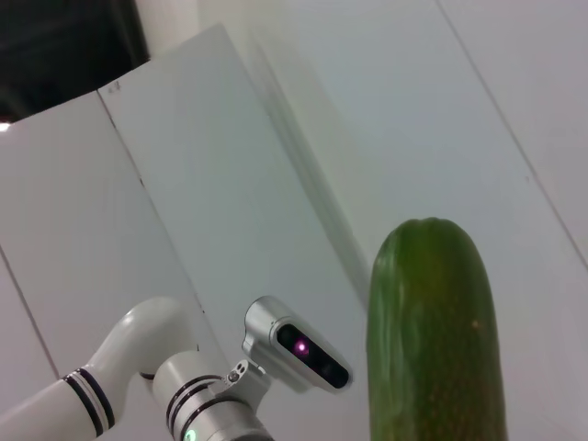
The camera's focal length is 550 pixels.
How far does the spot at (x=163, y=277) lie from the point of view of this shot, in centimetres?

About 115.5 cm.

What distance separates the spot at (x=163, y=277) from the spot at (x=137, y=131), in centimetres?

About 31.0 cm.

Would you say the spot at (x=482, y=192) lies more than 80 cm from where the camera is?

No.

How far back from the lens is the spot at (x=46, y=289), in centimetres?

About 115.5 cm.

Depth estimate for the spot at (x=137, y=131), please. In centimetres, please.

About 117.7 cm.

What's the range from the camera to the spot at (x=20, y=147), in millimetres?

About 1175 mm.

